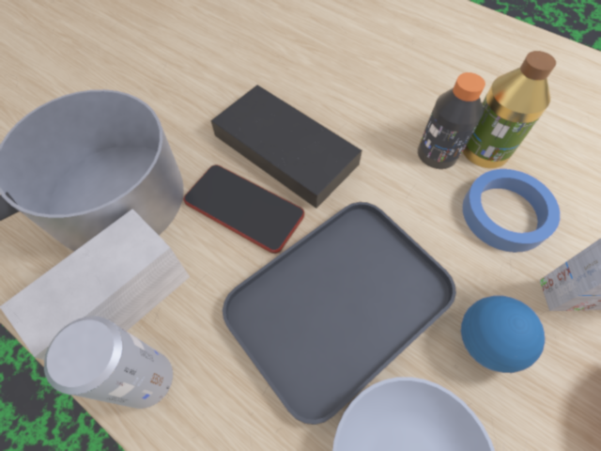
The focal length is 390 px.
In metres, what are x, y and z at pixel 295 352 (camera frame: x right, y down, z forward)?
(-0.005, 0.129, 0.398)

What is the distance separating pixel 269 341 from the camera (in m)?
0.40

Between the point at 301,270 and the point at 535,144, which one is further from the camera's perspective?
the point at 535,144

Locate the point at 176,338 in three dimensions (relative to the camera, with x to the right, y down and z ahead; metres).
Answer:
(-0.129, 0.117, 0.408)

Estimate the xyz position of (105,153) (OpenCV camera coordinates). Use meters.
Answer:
(-0.258, -0.095, 0.522)

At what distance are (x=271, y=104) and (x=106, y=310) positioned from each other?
0.32 m

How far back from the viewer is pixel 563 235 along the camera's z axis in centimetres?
46.6

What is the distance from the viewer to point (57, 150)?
1.580 ft

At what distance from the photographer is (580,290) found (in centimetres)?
37.4

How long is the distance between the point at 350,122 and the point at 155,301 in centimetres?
34.5

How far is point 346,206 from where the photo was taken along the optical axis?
1.539 ft

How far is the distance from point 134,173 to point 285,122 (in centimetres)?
20.4

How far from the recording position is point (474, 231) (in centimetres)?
46.4

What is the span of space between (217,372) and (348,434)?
13.9 centimetres

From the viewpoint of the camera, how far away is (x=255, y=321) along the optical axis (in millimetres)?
414

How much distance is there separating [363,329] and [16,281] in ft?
1.27

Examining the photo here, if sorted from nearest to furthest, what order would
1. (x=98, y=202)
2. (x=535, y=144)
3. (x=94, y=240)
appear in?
(x=94, y=240)
(x=98, y=202)
(x=535, y=144)

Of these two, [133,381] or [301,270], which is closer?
[133,381]

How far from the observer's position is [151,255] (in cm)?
37.1

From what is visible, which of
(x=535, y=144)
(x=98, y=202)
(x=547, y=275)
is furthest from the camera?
(x=535, y=144)

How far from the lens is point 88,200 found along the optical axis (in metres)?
0.49

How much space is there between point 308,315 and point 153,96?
397mm

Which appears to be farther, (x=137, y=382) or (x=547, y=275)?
(x=547, y=275)
